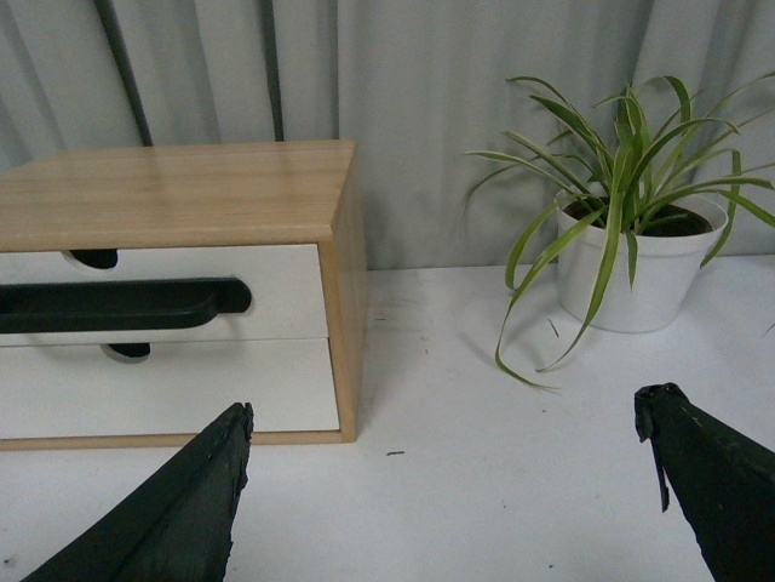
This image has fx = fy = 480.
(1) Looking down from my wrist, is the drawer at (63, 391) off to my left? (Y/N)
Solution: Y
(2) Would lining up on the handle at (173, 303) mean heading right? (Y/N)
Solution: N
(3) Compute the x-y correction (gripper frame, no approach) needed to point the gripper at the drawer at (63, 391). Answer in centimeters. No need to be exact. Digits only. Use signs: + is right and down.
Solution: [-28, 20]
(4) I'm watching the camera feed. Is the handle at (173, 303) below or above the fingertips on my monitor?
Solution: above
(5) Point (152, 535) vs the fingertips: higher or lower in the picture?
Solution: lower
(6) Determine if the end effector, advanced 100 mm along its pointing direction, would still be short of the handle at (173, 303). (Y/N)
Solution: Y
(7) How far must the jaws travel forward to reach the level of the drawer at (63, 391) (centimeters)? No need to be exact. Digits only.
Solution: 23
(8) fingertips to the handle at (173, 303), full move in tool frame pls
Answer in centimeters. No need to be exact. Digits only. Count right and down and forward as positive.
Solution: [-15, 10, 20]
